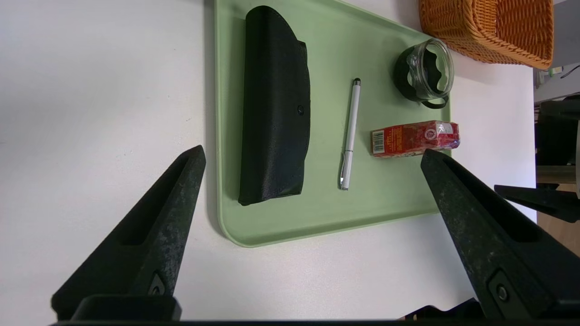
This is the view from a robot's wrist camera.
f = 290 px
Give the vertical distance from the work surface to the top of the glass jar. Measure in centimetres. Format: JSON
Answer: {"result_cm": 5.2}
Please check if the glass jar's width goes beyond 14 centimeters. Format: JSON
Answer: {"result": false}
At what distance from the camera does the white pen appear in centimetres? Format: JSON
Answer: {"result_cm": 34.3}
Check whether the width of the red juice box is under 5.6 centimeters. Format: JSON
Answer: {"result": true}
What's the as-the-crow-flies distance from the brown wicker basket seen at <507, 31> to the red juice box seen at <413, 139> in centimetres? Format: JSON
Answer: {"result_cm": 42.1}
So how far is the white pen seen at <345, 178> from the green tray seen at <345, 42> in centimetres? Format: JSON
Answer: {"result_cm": 16.6}
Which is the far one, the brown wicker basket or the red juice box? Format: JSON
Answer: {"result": "brown wicker basket"}
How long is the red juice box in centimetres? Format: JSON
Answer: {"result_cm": 9.8}
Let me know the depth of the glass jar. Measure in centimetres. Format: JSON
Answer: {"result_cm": 36.7}
